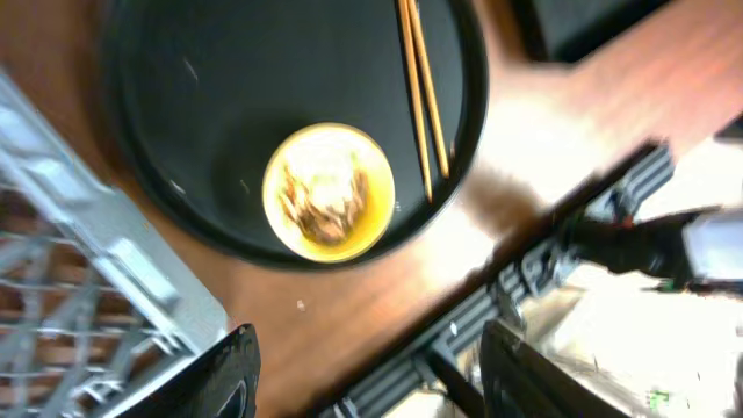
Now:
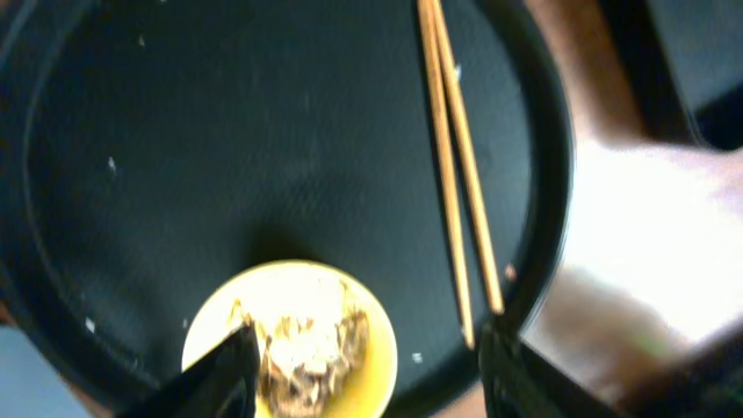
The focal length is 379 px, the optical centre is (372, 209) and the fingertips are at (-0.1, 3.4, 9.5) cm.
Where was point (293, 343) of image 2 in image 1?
[323, 191]
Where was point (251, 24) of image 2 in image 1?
out of view
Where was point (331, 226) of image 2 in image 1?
[339, 116]
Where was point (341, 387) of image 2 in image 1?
[354, 221]
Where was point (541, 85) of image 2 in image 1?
[468, 25]
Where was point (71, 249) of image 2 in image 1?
[158, 127]
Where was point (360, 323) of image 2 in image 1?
[365, 177]
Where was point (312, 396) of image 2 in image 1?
[339, 223]
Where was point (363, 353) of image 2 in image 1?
[367, 197]
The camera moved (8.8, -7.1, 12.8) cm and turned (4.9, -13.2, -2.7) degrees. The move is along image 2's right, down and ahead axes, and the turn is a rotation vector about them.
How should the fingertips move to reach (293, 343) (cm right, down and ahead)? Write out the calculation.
Match in image 1: (323, 191)
Lens distortion: small
Without the rotation = (323, 191) rotated by (-4.9, 13.2, 2.7) degrees = (411, 223)
Shift in y = 223 - 343 = -120 px
Pixels from centre = 223 - 209 = 14 px
Depth = (focal length * move down - pixels from centre * move ahead) / shift = (379 * (-7.1) - 14 * 12.8) / (-120) = (-2690.9 - 179.2) / (-120) = -2870.1 / (-120) = 23.9 cm
Right of the camera = (x - centre x) * depth / focal length = (293 - 372) * 23.9 / 379 = -5.0 cm
Down from the camera = (y - centre y) * depth / focal length = (343 - 209) * 23.9 / 379 = 8.5 cm
From the fingertips = (right, down, depth) - fingertips = (-5.0, 8.5, 23.9) - (-0.1, 3.4, 9.5) = (-4.9, 5.1, 14.4) cm
If I closed now, would that point be between the fingertips? no
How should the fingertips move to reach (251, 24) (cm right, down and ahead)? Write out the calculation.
Match in image 1: out of view, so can't triangulate
Depth: about 23.6 cm
Right of the camera: about -7.7 cm
Down from the camera: about -11.6 cm
From the fingertips = (right, down, depth) - fingertips = (-7.7, -11.6, 23.6) - (-0.1, 3.4, 9.5) = (-7.6, -15.0, 14.1) cm
If I closed now, would that point be between the fingertips? no
